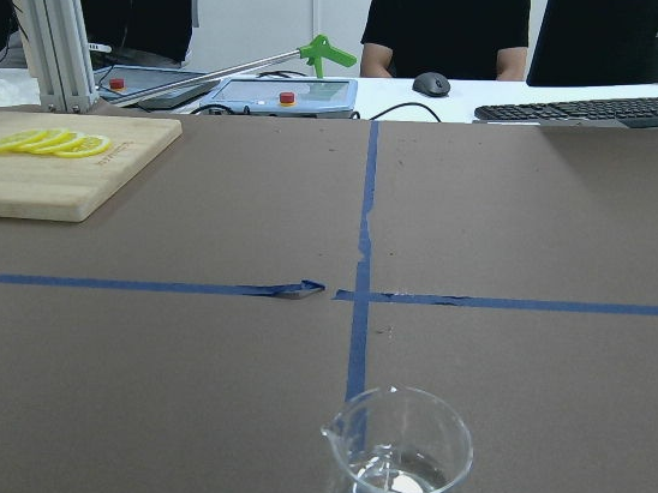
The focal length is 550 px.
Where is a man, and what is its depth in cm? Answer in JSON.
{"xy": [449, 12], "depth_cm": 159.9}
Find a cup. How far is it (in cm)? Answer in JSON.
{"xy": [401, 444], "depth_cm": 25.4}
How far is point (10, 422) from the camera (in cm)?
27.7
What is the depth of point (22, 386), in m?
0.30
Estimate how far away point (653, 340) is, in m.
0.34
